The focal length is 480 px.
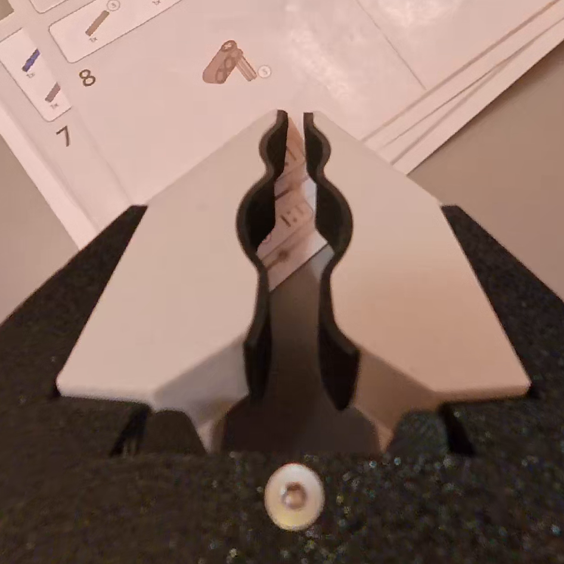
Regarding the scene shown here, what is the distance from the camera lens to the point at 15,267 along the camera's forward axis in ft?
0.494

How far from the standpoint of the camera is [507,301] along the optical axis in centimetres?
7.9

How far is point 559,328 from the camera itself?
0.247 ft

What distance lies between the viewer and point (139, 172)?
0.486 feet

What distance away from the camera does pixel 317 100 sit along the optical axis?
0.143m

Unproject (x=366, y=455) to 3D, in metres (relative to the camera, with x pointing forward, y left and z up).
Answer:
(0.145, -0.024, -0.044)

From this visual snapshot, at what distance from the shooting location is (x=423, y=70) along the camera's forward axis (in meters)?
0.137

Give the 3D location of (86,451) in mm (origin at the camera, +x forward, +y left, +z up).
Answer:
(65, 23, -19)

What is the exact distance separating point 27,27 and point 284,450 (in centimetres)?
15.6

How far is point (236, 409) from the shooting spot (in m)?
0.147

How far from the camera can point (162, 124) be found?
0.147 meters

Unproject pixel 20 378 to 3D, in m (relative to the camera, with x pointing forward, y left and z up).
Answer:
(0.071, 0.035, -0.012)

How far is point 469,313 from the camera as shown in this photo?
3.03 inches
